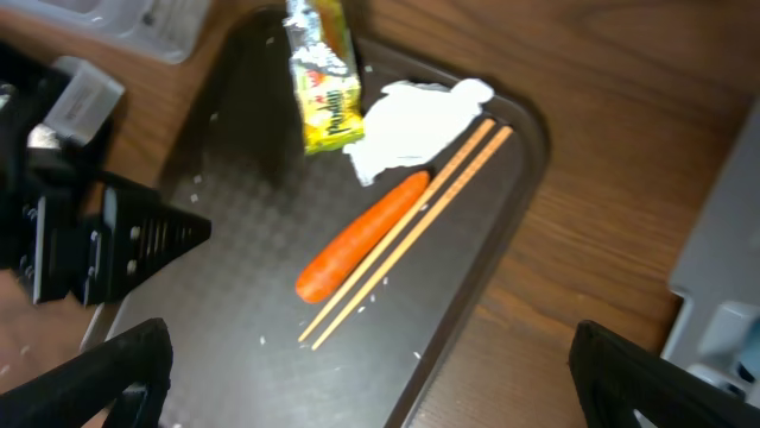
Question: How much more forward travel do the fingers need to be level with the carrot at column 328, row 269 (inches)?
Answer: The carrot at column 328, row 269 is 7 in ahead.

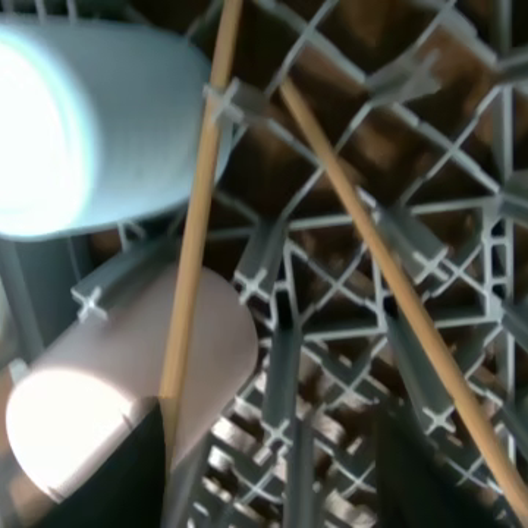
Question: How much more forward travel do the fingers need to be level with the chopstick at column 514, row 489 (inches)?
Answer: The chopstick at column 514, row 489 is 1 in ahead.

